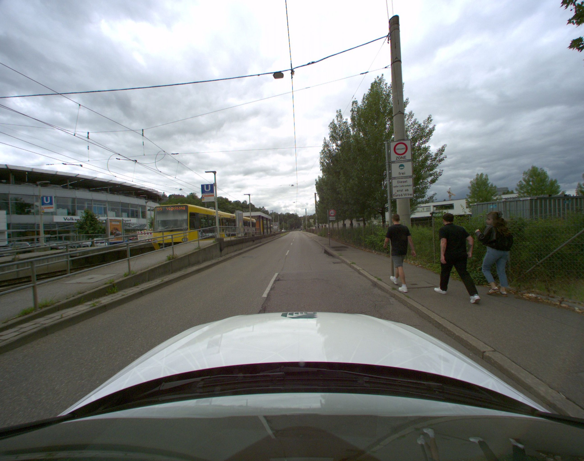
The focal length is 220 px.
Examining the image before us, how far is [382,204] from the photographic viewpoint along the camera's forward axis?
1431cm

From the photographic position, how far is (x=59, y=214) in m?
37.2

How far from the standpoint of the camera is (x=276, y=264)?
1052 cm

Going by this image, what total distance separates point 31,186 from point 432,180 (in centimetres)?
5583

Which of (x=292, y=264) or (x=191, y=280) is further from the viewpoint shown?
(x=292, y=264)

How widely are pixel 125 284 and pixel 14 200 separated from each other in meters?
50.1

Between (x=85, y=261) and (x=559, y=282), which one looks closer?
(x=559, y=282)

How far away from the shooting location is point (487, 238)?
422 centimetres

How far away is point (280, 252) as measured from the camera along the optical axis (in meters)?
16.0

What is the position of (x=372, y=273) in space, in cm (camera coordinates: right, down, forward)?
(251, 143, 714)

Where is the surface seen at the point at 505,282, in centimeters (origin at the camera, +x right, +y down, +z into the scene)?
(409, 103, 427)

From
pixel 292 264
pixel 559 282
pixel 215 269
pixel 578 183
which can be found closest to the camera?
pixel 559 282

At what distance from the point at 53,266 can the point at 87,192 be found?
3943cm

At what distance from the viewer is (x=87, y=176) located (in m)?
39.0

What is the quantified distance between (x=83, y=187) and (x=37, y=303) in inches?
2366

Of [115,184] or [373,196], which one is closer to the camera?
[373,196]

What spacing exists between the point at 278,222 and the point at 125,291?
46705 mm

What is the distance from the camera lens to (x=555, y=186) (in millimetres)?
35111

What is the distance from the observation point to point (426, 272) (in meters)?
6.61

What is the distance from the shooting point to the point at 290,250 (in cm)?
1729

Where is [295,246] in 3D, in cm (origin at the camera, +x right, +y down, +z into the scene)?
(-1, 163, 2111)

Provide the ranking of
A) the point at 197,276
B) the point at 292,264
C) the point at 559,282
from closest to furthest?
the point at 559,282 → the point at 197,276 → the point at 292,264

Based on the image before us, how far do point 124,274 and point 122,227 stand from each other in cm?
1581
